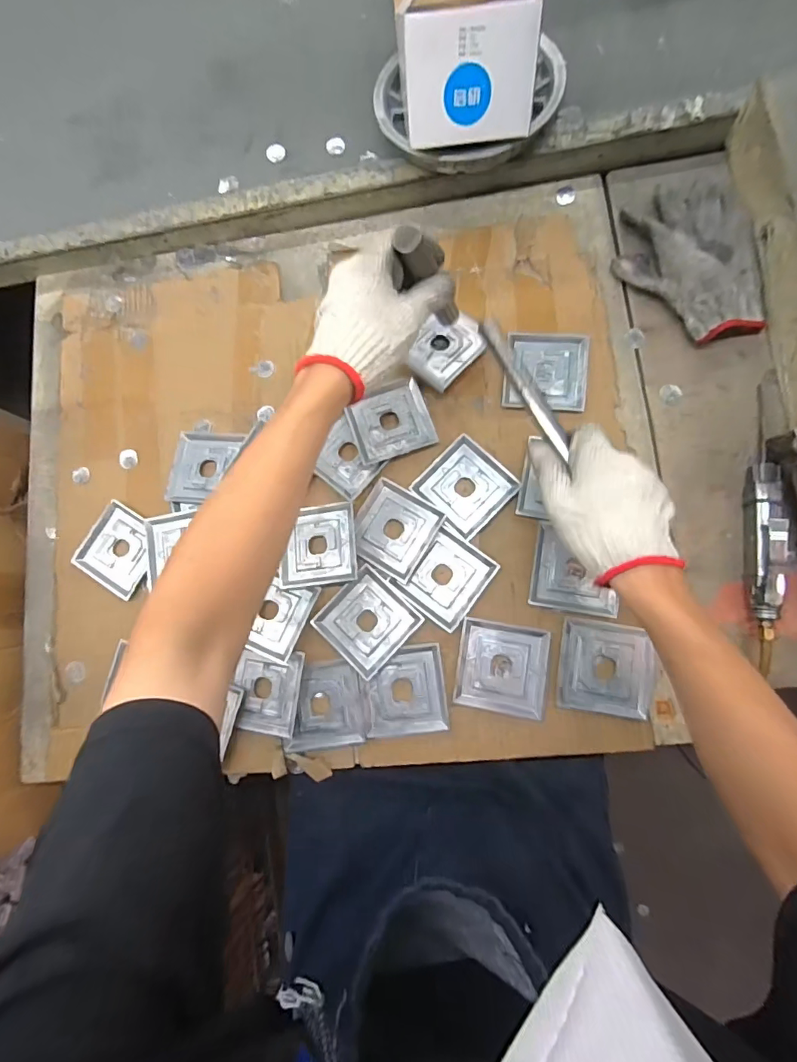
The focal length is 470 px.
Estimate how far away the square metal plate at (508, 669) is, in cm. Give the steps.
Edges: (457, 662), (547, 677)
Physical size ≈ 9.5 cm
Size in pixels = √((547 - 457)² + (677 - 662)²) = 91 px
Depth = focal length × physical size / size in pixels = 470 × 9.5 / 91 = 49.1 cm
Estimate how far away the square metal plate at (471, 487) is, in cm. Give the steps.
Edges: (436, 458), (496, 516)
Physical size ≈ 9.3 cm
Size in pixels = √((496 - 436)² + (516 - 458)²) = 83 px
Depth = focal length × physical size / size in pixels = 470 × 9.3 / 83 = 52.7 cm
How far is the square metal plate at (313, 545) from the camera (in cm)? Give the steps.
Edges: (319, 506), (319, 586)
Physical size ≈ 8.9 cm
Size in pixels = 586 - 506 = 80 px
Depth = focal length × physical size / size in pixels = 470 × 8.9 / 80 = 52.3 cm
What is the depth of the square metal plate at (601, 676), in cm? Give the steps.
Edges: (608, 622), (608, 716)
Physical size ≈ 9.6 cm
Size in pixels = 716 - 622 = 94 px
Depth = focal length × physical size / size in pixels = 470 × 9.6 / 94 = 48.0 cm
